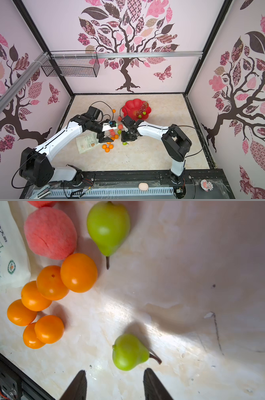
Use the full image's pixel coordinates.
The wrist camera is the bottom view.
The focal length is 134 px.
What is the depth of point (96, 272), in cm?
12.2
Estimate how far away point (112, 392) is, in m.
0.171
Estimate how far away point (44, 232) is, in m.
0.102
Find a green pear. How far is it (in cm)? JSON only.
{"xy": [128, 352], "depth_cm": 11.3}
